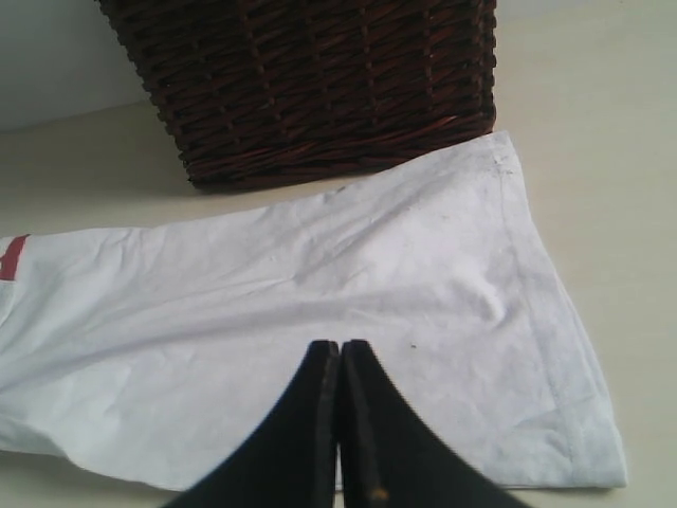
In this photo, of the surface at [392, 101] and the surface at [579, 442], the one closer to the camera is the surface at [579, 442].
As the crow flies, the surface at [579, 442] to the surface at [418, 310] is 11.3 centimetres.
From the surface at [623, 381] to the surface at [96, 318] it is 33.0 centimetres.
The distance between the lens and the surface at [623, 381] is 26.8 centimetres.
Along the camera's viewing axis, the surface at [52, 471] is 30.1 centimetres out.
Straight-line distance, the surface at [52, 471] to the surface at [392, 101]: 34.0 centimetres.
Judging by eye, the surface at [96, 318] is 36.8 centimetres from the camera.
